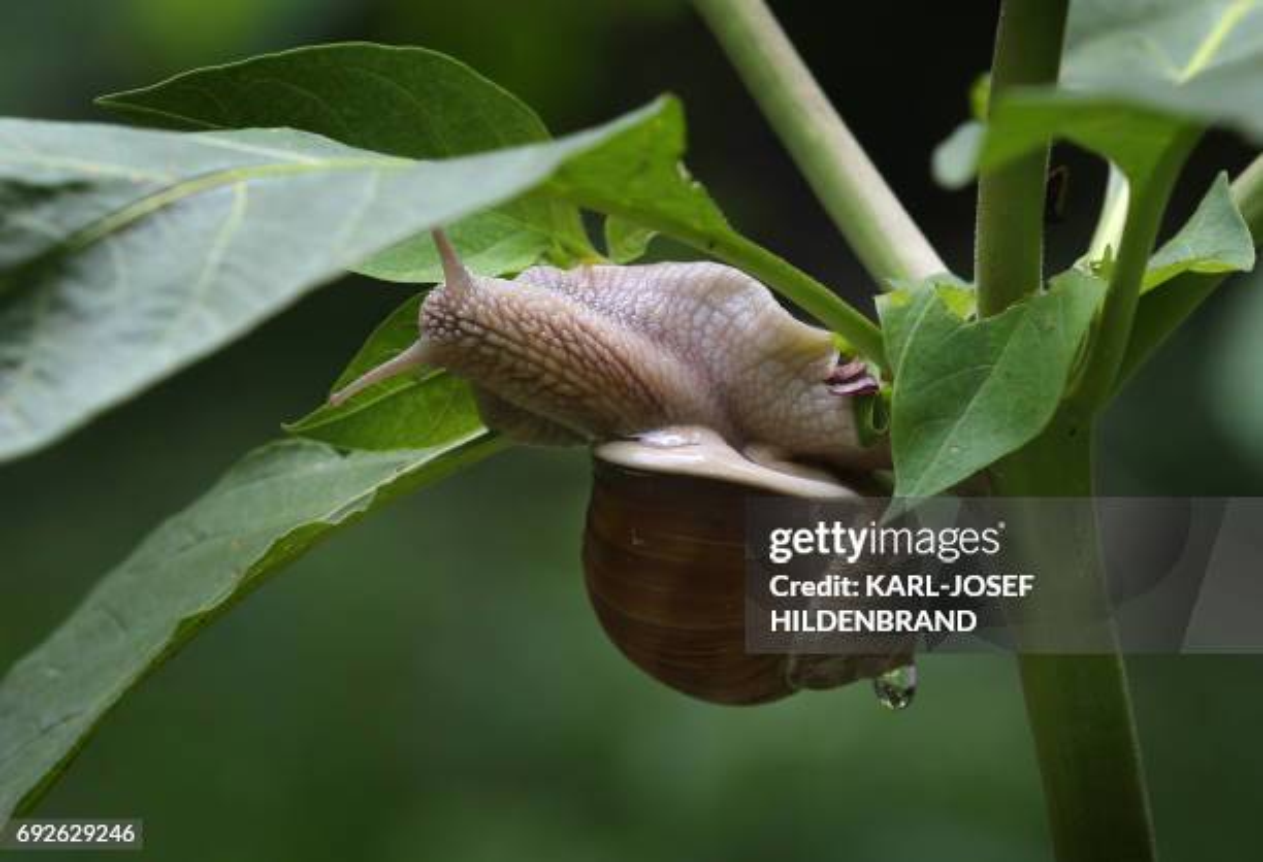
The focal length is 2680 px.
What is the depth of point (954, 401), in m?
0.305
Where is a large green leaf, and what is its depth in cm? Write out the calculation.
Pixel: (380, 122)
Edges: (104, 97), (578, 217)
Apparent span = sqrt((578 - 104)**2 + (217 - 97)**2) = 489 px
Actual span ~ 6.1 cm
Distance = focal length * actual span / apparent span = 2680 * 6.1 / 489 = 33.4 cm
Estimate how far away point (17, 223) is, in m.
0.277
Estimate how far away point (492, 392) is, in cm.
37.3
